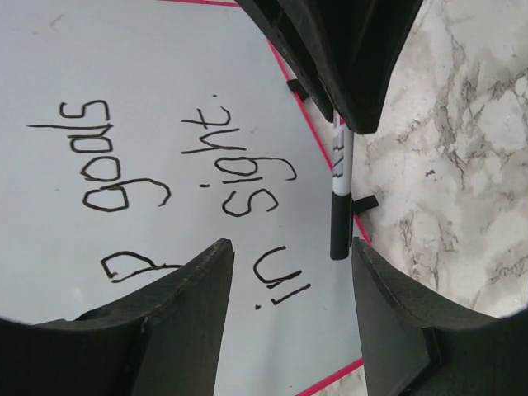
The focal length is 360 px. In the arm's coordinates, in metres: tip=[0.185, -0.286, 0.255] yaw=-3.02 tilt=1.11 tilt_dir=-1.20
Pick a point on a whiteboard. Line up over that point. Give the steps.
Whiteboard: pixel (136, 148)
Going straight down, the gripper lands at: (338, 251)
Gap right in the picture ~ -0.181 m
Gap up in the picture ~ 0.089 m
Picture right, in the arm's axes = (cos(yaw), sin(yaw)) = (cos(-3.02), sin(-3.02)) = (-0.993, -0.121)
Picture up, in the arm's axes = (-sin(yaw), cos(yaw)) = (0.121, -0.993)
Move = gap right * picture right + gap up * picture up = -0.181 * (-0.993, -0.121) + 0.089 * (0.121, -0.993) = (0.191, -0.066) m
Goal = tip + move = (0.185, -0.286) + (0.191, -0.066) = (0.376, -0.352) m
Length of the move = sqrt(0.191**2 + (-0.066)**2) = 0.202 m
Lined up before moving (within 0.02 m)? 0.202 >= 0.02, so no
